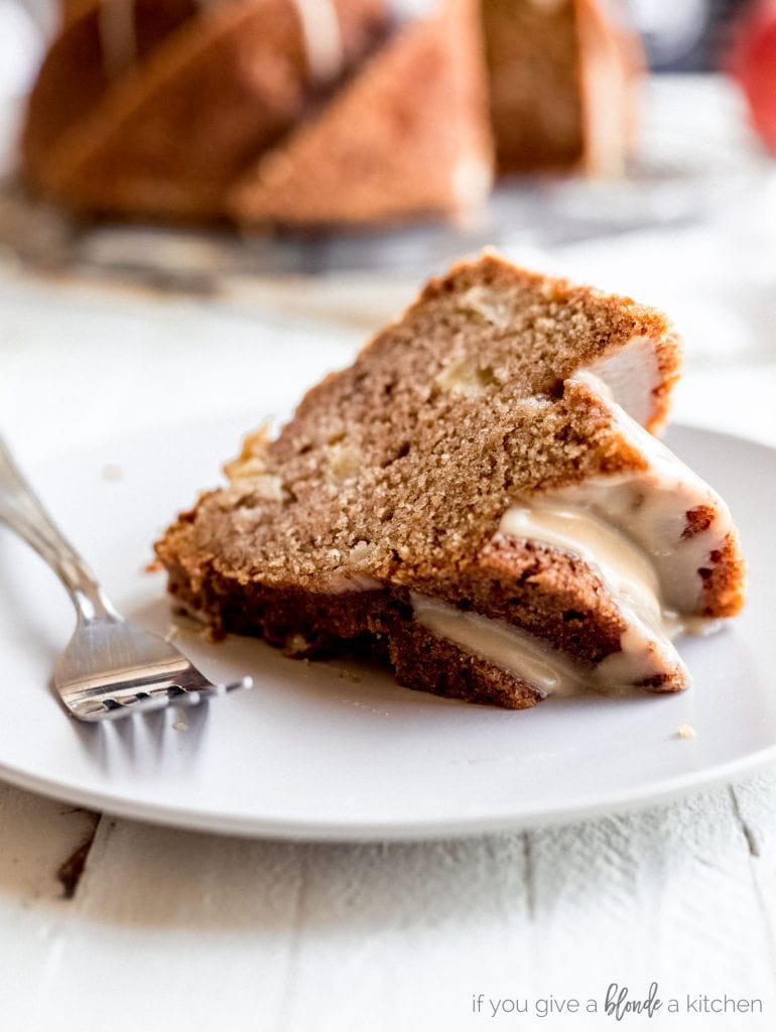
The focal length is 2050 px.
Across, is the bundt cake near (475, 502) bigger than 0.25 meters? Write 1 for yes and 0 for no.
0

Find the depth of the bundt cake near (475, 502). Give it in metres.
0.383

